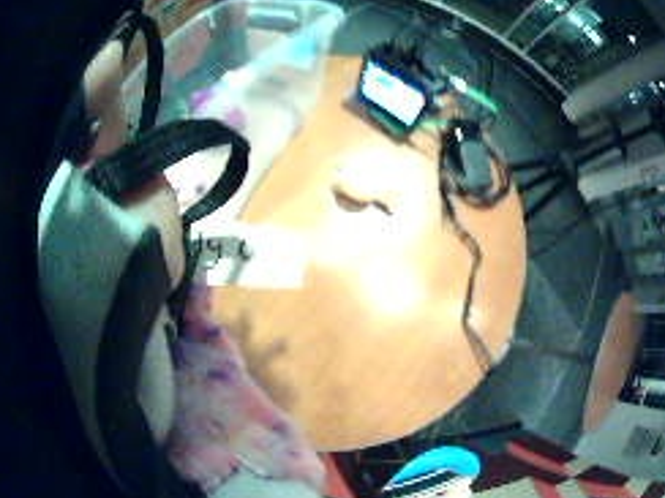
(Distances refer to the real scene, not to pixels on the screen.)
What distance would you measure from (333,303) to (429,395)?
8.85 inches

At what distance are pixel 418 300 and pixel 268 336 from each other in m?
0.228

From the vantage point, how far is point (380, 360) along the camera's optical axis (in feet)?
0.921

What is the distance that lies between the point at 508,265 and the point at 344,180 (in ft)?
1.139

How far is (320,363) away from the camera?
11.01 inches

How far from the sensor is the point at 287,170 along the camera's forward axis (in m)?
0.323

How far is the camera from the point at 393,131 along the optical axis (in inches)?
12.75

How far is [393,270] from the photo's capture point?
0.996ft

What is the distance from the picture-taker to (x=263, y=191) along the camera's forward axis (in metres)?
0.313

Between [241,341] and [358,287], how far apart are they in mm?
193

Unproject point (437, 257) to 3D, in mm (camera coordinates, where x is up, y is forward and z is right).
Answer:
(-14, 307, 169)

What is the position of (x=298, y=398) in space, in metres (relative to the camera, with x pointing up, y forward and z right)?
(-0.225, 0.270, -0.059)

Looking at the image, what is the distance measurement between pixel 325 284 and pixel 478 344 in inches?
11.02

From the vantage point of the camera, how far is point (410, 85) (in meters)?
0.239

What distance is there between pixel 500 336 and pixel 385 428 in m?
0.266

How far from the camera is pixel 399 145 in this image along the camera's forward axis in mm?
330

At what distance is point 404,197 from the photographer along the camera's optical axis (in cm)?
32.0

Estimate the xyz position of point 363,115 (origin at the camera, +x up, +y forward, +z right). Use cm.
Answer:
(25.2, 34.1, 5.1)
